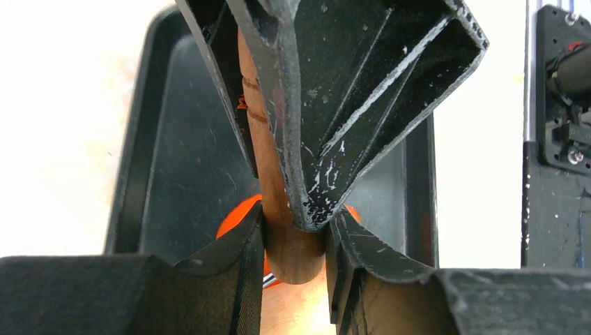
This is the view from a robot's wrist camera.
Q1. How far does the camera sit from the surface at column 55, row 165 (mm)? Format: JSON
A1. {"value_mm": 211}

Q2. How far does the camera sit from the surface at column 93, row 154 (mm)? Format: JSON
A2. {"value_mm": 218}

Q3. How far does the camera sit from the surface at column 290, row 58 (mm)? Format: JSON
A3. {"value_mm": 60}

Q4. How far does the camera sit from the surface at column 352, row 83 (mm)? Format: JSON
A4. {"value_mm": 82}

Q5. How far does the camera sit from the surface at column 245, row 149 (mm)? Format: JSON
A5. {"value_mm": 123}

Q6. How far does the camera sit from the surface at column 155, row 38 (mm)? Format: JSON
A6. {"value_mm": 224}

